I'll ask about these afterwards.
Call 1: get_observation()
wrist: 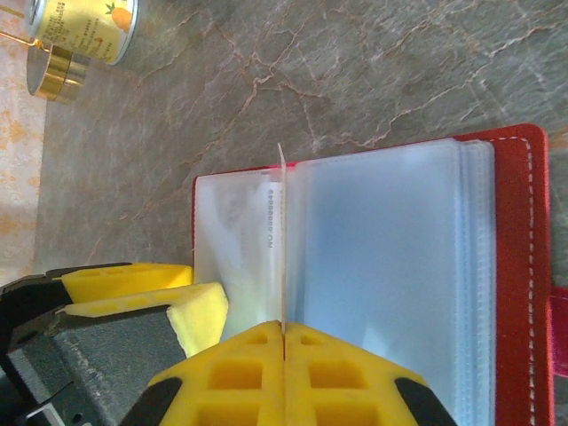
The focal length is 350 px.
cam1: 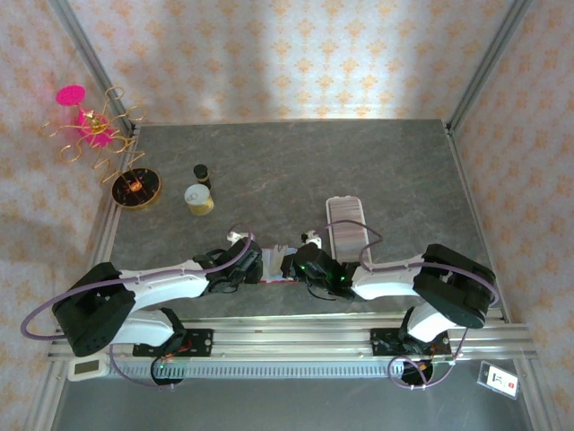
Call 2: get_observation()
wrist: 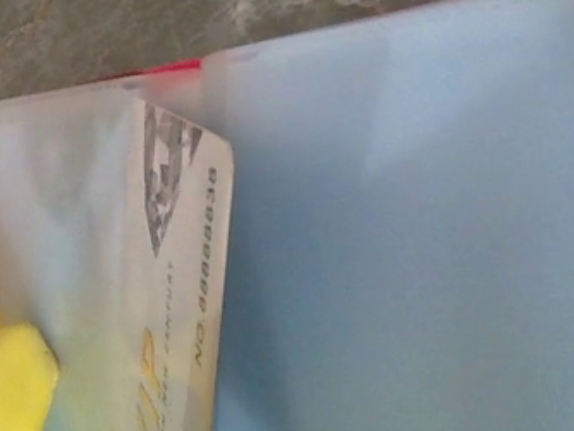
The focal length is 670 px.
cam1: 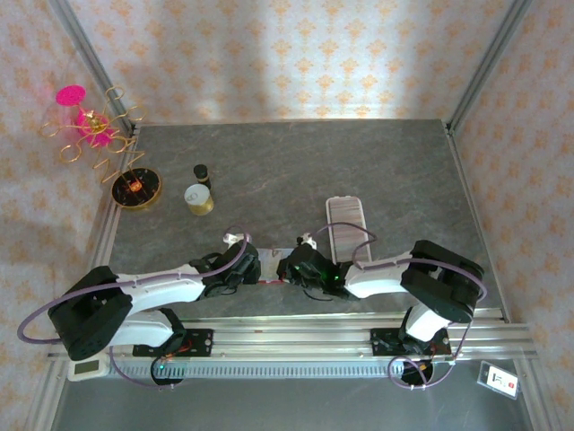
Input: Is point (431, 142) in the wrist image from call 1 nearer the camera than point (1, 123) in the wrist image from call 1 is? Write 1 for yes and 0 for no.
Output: 1
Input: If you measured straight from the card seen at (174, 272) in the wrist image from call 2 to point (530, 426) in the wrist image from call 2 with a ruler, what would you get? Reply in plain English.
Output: About 0.054 meters apart.
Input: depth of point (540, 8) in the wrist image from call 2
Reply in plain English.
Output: The camera is 0.081 meters from point (540, 8) in the wrist image from call 2.
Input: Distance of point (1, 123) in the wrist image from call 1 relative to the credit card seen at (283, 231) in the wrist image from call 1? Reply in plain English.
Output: Roughly 0.581 meters in a straight line.
